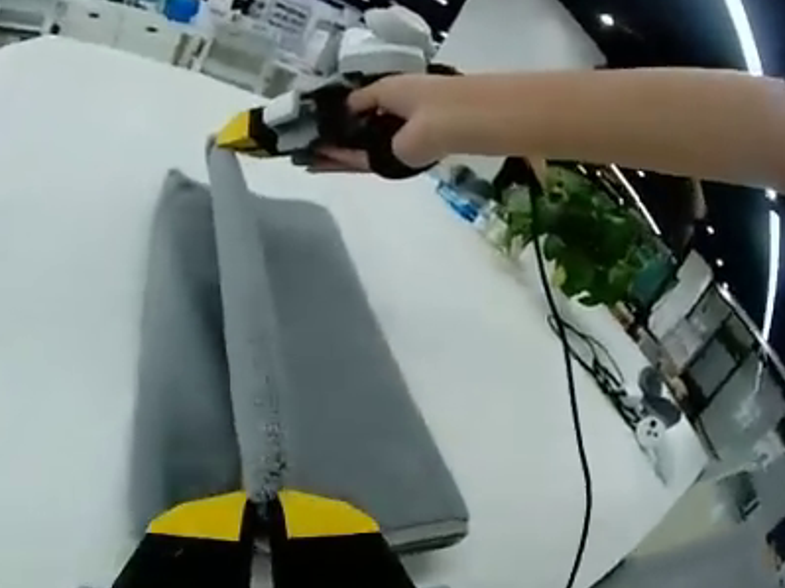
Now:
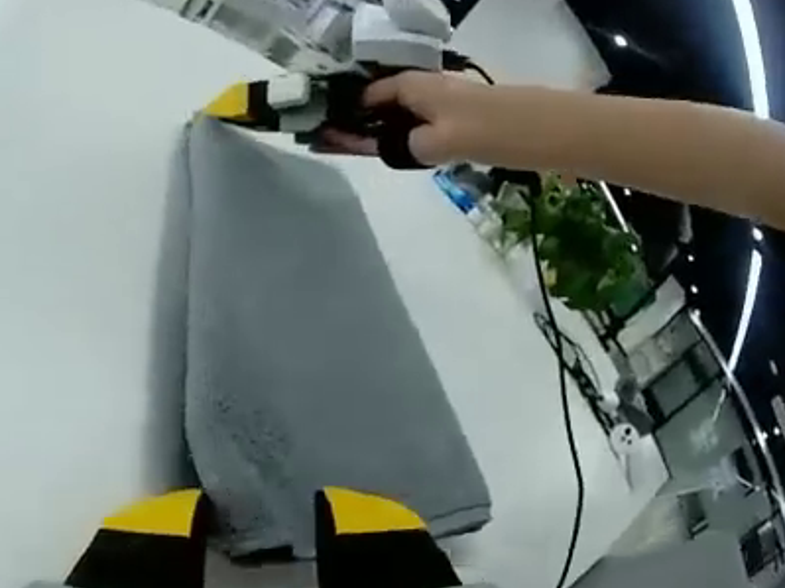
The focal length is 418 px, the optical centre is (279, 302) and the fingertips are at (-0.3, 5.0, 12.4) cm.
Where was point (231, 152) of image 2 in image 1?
[207, 203]
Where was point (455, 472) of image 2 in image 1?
[429, 488]
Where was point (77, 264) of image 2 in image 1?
[71, 319]
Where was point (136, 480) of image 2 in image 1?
[123, 500]
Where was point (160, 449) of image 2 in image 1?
[143, 472]
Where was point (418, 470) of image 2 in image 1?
[393, 485]
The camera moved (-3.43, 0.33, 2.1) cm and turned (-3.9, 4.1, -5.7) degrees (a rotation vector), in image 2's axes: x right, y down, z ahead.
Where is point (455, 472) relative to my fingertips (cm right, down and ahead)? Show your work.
Match in image 1: (429, 488)
Lens distortion: too large to triangulate
Depth by eye ≈ 19.2 cm
Right of the camera ≈ 9.2 cm
Down from the camera ≈ 8.9 cm
Offset = (right, down, depth) - fingertips = (9.2, 8.9, 19.2) - (-0.3, 5.0, 12.4) = (9.5, 3.9, 6.8) cm
Between the fingers? no
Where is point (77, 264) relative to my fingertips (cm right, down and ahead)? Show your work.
Match in image 1: (71, 319)
Lens distortion: too large to triangulate
Depth by eye ≈ 18.1 cm
Right of the camera ≈ -9.5 cm
Down from the camera ≈ -1.8 cm
Offset = (right, down, depth) - fingertips = (-9.5, -1.8, 18.1) - (-0.3, 5.0, 12.4) = (-9.2, -6.8, 5.7) cm
Between the fingers? no
